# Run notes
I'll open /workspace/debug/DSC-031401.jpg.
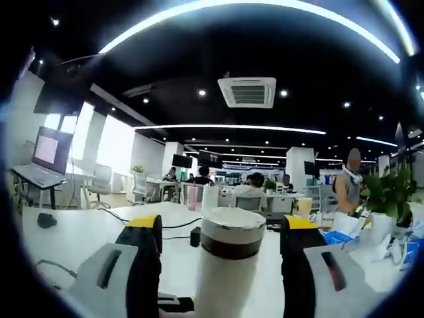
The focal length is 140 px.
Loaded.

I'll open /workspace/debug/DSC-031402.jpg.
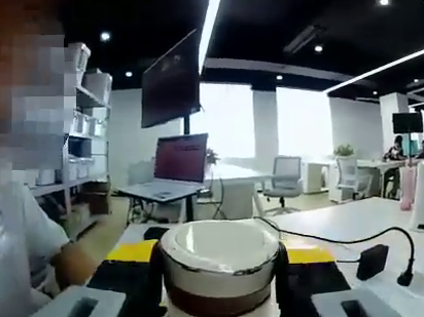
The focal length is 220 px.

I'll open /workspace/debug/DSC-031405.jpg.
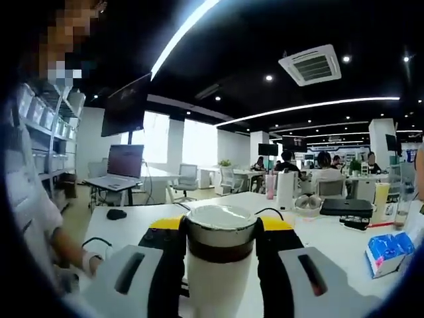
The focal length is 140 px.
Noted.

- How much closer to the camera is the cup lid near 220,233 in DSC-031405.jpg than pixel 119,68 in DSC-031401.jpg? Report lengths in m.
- 1.96 meters
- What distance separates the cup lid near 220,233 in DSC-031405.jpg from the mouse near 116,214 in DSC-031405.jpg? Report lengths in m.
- around 0.60 meters
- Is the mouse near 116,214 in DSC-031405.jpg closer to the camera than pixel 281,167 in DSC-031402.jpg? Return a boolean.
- true
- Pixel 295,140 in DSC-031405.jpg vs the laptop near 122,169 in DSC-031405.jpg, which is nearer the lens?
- the laptop near 122,169 in DSC-031405.jpg
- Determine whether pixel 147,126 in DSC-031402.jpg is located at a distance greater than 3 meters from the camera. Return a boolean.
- false
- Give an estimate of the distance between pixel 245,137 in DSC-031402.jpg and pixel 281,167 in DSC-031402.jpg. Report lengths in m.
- around 1.63 meters
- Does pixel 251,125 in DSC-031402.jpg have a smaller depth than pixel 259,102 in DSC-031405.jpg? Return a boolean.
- false
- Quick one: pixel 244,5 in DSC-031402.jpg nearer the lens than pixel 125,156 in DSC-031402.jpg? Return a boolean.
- true
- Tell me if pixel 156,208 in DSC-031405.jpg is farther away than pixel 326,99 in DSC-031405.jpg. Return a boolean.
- false
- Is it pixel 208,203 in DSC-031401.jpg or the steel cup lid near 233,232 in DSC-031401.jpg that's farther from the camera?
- pixel 208,203 in DSC-031401.jpg
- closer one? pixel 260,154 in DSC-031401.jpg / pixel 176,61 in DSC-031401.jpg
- pixel 176,61 in DSC-031401.jpg
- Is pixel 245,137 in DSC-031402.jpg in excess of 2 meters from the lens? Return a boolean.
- true
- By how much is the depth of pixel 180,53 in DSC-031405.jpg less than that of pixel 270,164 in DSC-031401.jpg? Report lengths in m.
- 3.04 meters
